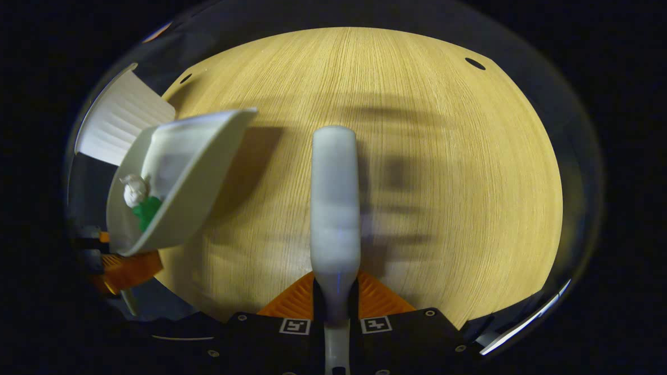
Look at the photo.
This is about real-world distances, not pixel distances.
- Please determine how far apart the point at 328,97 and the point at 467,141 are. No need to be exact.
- 0.18 m
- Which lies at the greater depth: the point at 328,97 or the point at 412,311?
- the point at 328,97
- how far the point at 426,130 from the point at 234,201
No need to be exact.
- 0.22 m
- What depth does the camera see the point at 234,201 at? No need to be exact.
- 0.17 m
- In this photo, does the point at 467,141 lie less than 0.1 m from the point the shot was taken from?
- no
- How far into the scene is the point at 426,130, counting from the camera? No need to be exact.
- 0.17 m
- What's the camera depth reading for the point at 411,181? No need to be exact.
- 0.16 m
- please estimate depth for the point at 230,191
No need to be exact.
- 0.17 m
